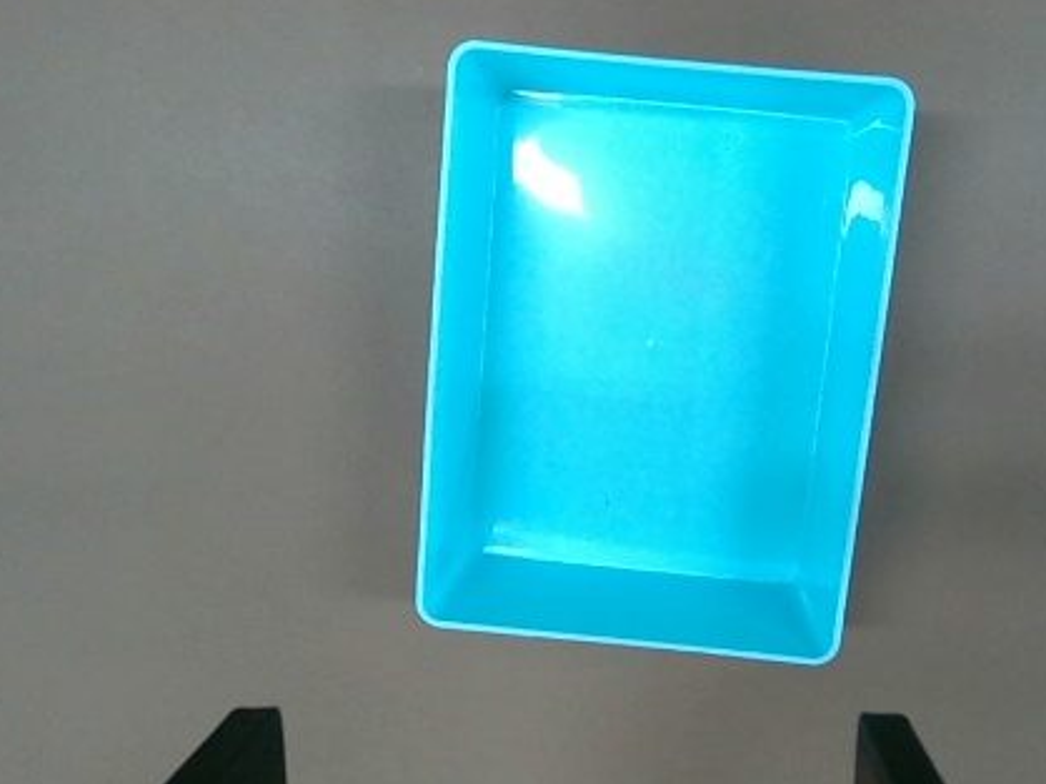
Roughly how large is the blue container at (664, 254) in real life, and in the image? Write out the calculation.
True size ≈ 32.3 cm
Opposite edges: (630, 642), (683, 63)
Size in pixels = √((683 − 630)² + (642 − 63)²) = 581 px
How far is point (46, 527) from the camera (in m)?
0.66
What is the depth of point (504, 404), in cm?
63.2
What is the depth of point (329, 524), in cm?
65.0
